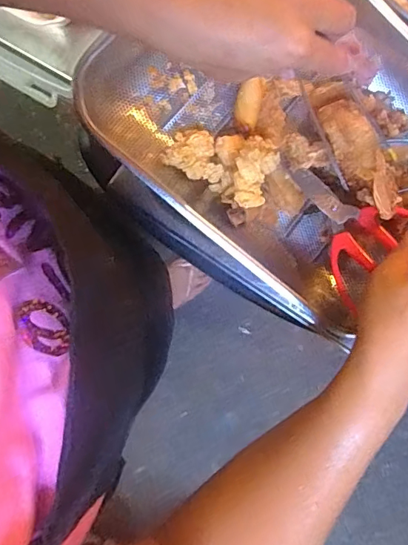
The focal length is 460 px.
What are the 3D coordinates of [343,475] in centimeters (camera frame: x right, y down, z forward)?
(9.4, 12.5, 31.5)

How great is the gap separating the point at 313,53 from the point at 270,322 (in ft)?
3.106

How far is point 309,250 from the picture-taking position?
0.444 meters

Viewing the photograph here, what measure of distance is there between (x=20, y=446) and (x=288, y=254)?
0.279 m

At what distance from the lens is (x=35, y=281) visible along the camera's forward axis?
24.9 centimetres

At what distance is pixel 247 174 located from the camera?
36.7 centimetres

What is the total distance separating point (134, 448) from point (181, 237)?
0.876m

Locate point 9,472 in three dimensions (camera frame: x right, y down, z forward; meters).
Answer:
(-0.073, 0.074, 0.221)

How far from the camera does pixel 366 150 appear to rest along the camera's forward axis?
368 mm

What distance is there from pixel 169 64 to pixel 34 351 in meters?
0.277

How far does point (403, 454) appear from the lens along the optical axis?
1.170 m

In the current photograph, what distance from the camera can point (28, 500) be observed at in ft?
0.739

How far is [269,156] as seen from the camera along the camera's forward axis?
37.7cm

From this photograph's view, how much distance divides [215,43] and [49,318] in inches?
6.41

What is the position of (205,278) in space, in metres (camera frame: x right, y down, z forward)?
(0.016, -0.001, 1.167)

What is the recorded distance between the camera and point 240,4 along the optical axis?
223 mm

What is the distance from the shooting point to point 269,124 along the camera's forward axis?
40.3cm
